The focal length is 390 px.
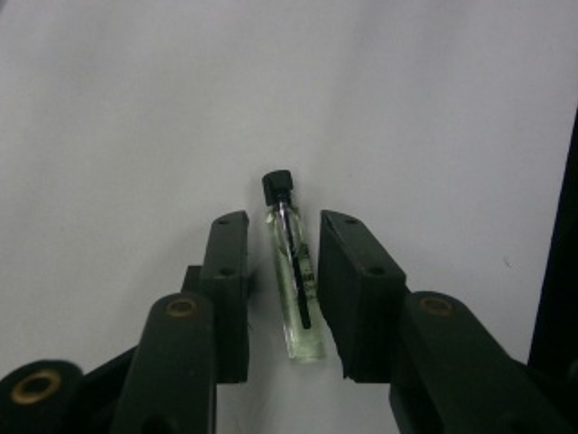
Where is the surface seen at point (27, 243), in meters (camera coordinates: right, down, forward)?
(-0.075, 0.008, 0.105)

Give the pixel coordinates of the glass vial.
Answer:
[291,272]

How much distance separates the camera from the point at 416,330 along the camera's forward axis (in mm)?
64

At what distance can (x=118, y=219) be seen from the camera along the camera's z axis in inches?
4.31

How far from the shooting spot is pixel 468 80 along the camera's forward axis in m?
0.131

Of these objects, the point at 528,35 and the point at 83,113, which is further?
the point at 528,35

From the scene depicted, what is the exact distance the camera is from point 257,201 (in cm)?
11.5

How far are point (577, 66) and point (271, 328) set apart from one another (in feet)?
0.426

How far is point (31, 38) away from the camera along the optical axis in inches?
4.56

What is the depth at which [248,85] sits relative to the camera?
0.121 m

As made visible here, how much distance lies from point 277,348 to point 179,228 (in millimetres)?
43

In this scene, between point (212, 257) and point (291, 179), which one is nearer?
point (212, 257)

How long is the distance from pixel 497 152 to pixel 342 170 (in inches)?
1.95

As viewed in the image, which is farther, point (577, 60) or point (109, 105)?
point (577, 60)

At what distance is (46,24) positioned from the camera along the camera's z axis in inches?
4.62

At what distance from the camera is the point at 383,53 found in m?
0.129

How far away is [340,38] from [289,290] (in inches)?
3.21

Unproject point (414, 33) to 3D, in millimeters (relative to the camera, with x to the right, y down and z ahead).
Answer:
(40, -60, 131)
